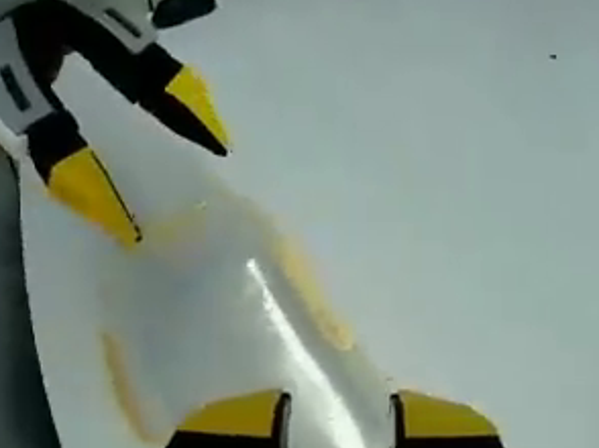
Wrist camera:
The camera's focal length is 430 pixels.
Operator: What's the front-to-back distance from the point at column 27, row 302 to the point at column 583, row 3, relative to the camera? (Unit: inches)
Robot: 6.0 inches
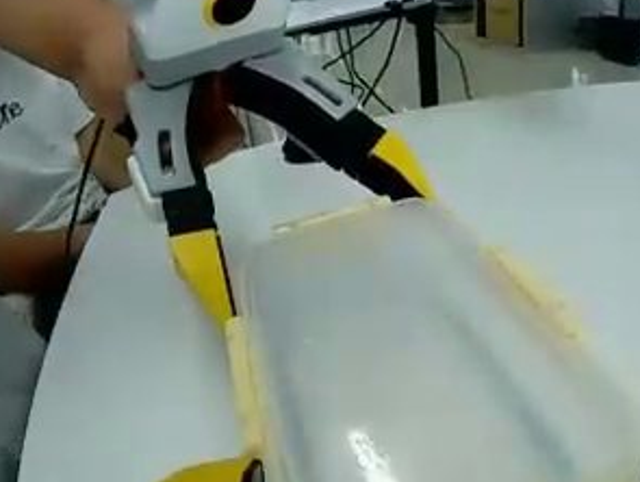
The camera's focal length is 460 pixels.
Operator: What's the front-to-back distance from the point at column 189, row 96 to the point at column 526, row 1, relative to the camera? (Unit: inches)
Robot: 145.6 inches
